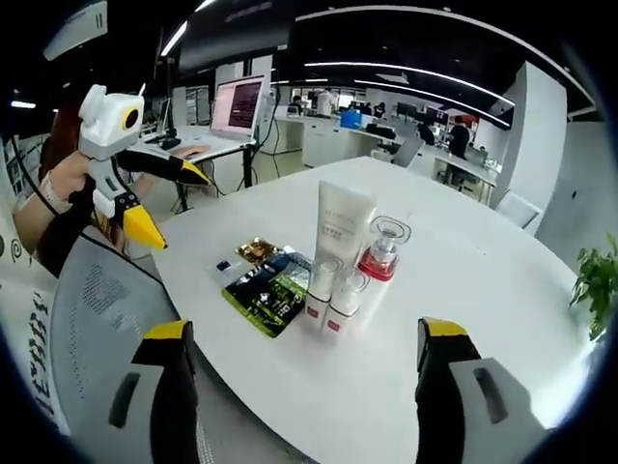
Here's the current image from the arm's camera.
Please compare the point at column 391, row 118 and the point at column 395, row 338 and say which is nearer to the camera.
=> point at column 395, row 338
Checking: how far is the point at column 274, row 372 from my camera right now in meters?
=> 0.201
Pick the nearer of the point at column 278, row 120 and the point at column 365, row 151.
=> point at column 365, row 151
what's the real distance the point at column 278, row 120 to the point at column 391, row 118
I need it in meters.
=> 3.024
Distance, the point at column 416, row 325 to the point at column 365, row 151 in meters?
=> 2.915
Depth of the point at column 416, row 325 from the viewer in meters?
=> 0.260
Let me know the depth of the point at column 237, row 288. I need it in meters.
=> 0.303
